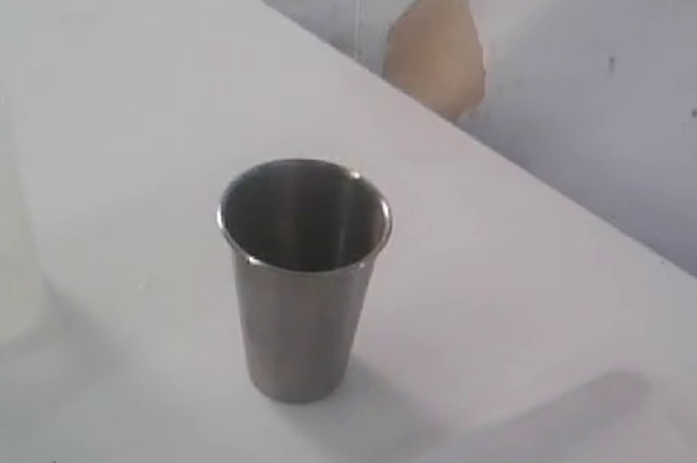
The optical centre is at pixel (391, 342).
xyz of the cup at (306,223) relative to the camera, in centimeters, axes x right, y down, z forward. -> (-4.7, -6.4, 48.1)
